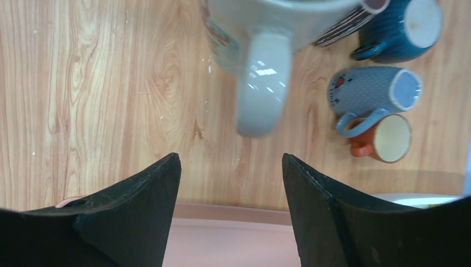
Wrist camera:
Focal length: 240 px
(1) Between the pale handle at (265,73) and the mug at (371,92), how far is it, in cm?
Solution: 22.7
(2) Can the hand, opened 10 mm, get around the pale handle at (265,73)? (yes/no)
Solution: no
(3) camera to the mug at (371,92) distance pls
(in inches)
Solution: 10.6
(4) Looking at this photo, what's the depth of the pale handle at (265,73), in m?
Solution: 0.097
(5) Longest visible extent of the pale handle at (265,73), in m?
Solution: 0.046
